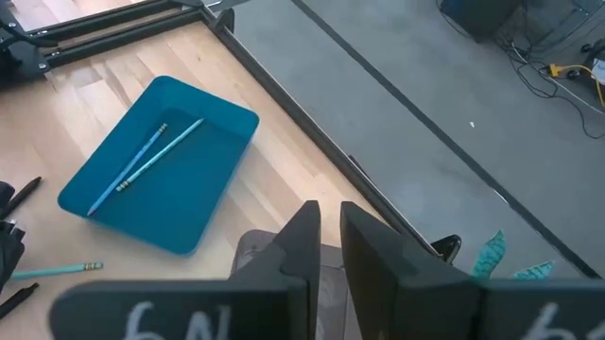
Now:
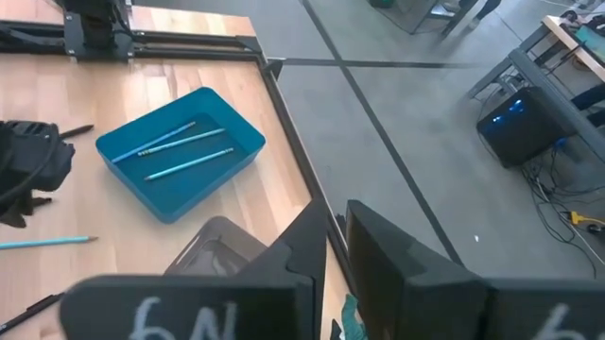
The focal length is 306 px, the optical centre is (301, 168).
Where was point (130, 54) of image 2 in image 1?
[43, 66]
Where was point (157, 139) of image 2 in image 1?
[131, 162]
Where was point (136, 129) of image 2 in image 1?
[101, 163]
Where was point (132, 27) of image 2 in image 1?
[27, 28]
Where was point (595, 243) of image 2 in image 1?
[577, 87]
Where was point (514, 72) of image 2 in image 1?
out of view
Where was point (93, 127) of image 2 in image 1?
[41, 178]
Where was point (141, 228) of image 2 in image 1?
[163, 273]
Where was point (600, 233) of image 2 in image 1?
[580, 77]
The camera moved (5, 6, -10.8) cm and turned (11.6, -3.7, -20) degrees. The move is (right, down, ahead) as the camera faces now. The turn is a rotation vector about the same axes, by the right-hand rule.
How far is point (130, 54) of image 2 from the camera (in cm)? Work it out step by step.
In image 1: (43, 66)
Lens distortion: small
With the camera's turn undone = (43, 66) rotated by (-11.6, 3.7, 20) degrees = (124, 65)
Parallax in y = 65 - 54 = 11 px
Pixels from centre = 65 - 168 = -103 px
Depth = (focal length × move down - pixels from centre × move ahead) / parallax = (306 × 6 - (-103) × (-10.8)) / 11 = (1836 - 1112.4) / 11 = 723.6 / 11 = 65.8 cm
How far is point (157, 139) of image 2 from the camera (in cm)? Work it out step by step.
In image 1: (131, 162)
Lens distortion: small
With the camera's turn undone = (131, 162) rotated by (-11.6, 3.7, 20) degrees = (157, 169)
Parallax in y = 169 - 139 = 30 px
Pixels from centre = 169 - 168 = 1 px
Depth = (focal length × move down - pixels from centre × move ahead) / parallax = (306 × 6 - 1 × (-10.8)) / 30 = (1836 - (-10.8)) / 30 = 1846.8 / 30 = 61.6 cm
